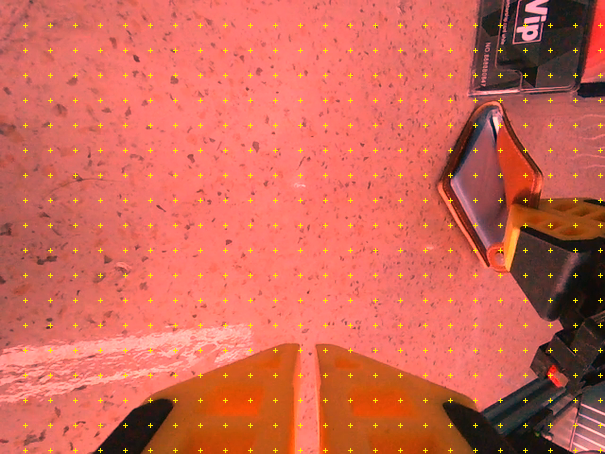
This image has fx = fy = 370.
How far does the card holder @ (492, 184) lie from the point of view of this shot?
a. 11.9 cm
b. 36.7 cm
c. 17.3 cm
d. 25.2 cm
d

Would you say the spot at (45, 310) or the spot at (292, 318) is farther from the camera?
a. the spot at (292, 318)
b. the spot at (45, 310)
a

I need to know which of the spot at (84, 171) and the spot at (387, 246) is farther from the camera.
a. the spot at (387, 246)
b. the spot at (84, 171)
a

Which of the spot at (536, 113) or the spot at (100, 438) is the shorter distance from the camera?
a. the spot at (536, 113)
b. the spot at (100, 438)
b

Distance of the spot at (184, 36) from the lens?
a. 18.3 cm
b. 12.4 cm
b

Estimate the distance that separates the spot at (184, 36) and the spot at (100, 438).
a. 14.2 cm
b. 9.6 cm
a

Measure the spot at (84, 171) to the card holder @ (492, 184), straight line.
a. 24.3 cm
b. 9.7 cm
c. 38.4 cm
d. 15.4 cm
a

